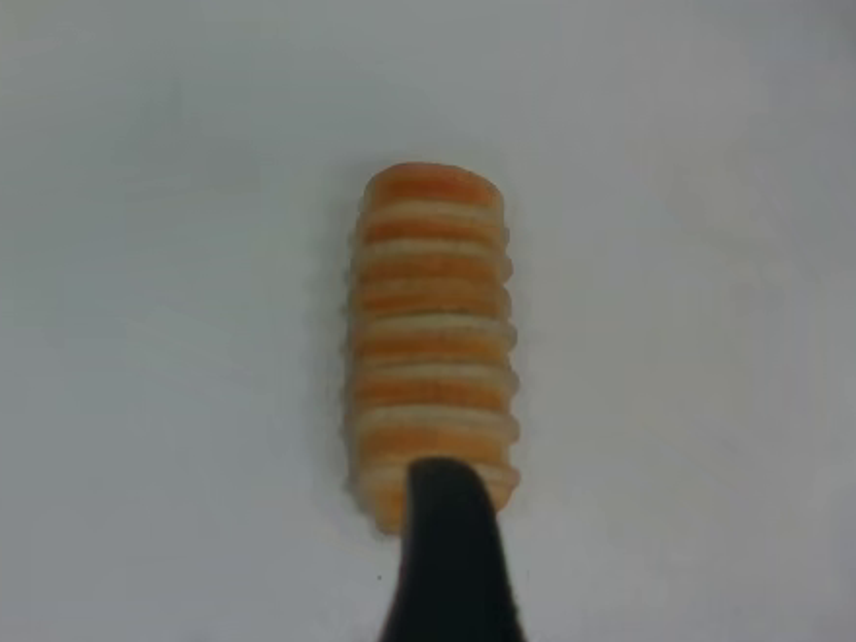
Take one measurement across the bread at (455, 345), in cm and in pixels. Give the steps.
Physical span: about 6.3 cm
Edge pixels: (351, 350), (515, 343)
Span in pixels = sqrt((515 - 351)^2 + (350 - 343)^2) = 164 px
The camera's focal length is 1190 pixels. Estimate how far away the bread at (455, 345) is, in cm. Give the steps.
Distance = focal length * physical span / span in pixels = 1190 * 6.3 / 164 = 45.7 cm
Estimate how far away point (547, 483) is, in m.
0.474
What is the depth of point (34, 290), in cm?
50.4
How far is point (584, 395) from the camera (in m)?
0.487
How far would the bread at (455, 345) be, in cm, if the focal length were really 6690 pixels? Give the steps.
Distance = focal length * physical span / span in pixels = 6690 * 6.3 / 164 = 257.0 cm
